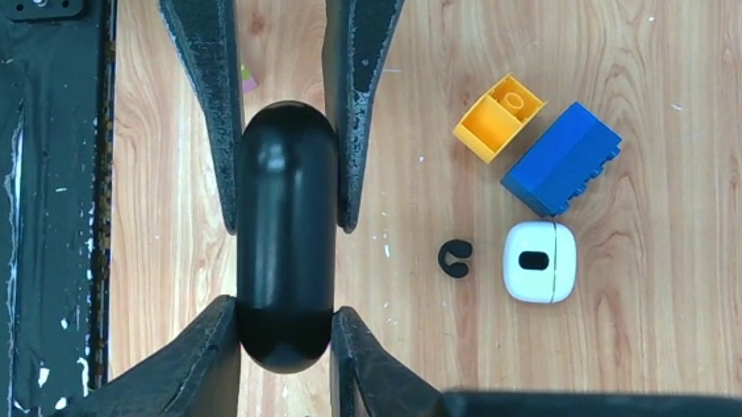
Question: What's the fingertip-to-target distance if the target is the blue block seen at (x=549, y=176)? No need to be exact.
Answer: 27cm.

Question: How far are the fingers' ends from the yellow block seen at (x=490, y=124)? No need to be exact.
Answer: 26cm.

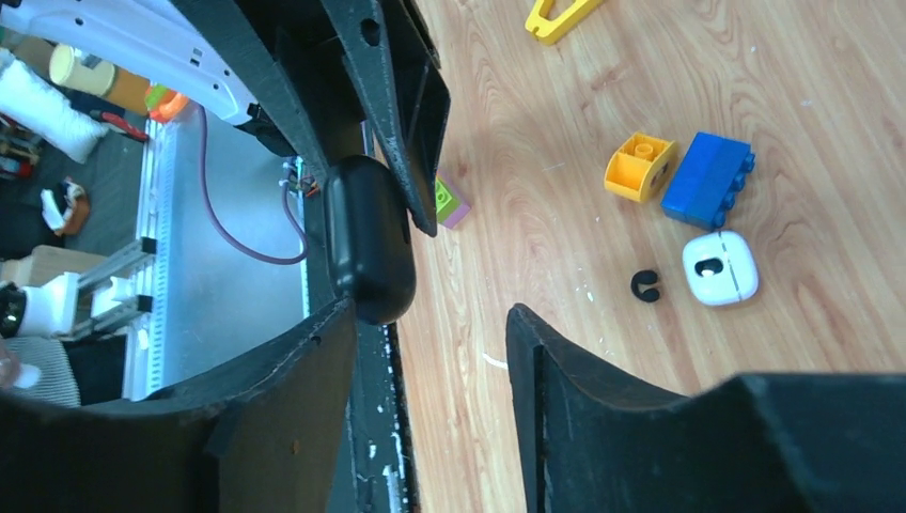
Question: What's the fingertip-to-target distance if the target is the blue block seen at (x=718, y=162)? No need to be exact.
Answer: 29cm.

